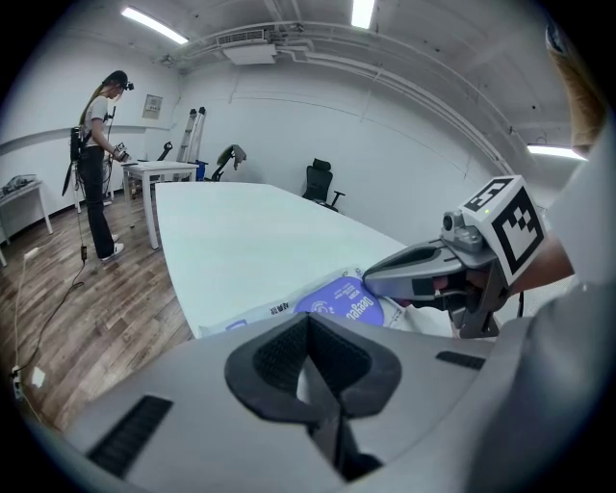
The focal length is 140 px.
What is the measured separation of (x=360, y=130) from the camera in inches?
81.91

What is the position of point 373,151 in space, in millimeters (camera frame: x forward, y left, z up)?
(2196, -1195, 1628)

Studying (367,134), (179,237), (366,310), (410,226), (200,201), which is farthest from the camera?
(410,226)

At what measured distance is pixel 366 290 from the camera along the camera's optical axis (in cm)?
15.7

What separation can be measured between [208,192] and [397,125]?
123.52 inches

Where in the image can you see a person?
(97, 163)

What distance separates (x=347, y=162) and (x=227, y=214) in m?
2.63

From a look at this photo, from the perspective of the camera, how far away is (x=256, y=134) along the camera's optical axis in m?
2.30

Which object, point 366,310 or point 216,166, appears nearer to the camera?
point 366,310

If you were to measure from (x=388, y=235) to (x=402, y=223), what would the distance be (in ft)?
1.25

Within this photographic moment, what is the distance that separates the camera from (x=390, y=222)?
2.67 m

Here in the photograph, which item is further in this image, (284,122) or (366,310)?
(284,122)

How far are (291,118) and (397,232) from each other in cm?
301.7

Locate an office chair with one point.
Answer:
(317,183)

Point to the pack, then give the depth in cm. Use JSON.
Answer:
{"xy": [351, 306], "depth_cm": 13.1}

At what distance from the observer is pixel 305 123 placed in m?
2.15

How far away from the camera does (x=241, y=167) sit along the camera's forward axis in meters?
2.59

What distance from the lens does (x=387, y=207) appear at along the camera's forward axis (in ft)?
8.39

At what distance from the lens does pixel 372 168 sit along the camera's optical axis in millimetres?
2324

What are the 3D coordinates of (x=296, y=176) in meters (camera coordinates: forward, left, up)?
(2.568, 0.181, 1.242)
